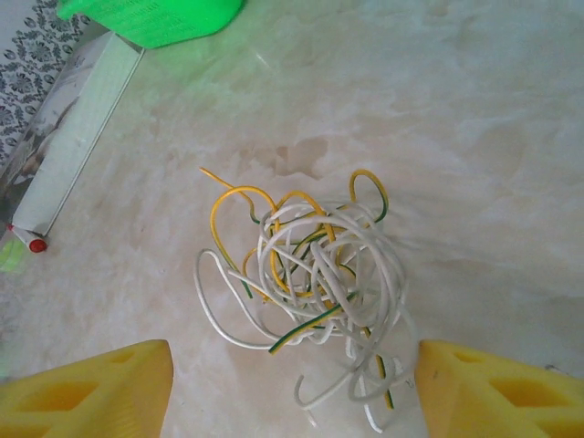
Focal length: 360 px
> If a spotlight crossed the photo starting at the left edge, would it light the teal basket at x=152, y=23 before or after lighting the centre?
Before
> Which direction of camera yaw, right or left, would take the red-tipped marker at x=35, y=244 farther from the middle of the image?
Right
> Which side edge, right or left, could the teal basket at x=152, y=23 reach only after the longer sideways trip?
Right
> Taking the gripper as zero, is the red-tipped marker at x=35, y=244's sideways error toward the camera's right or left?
Left
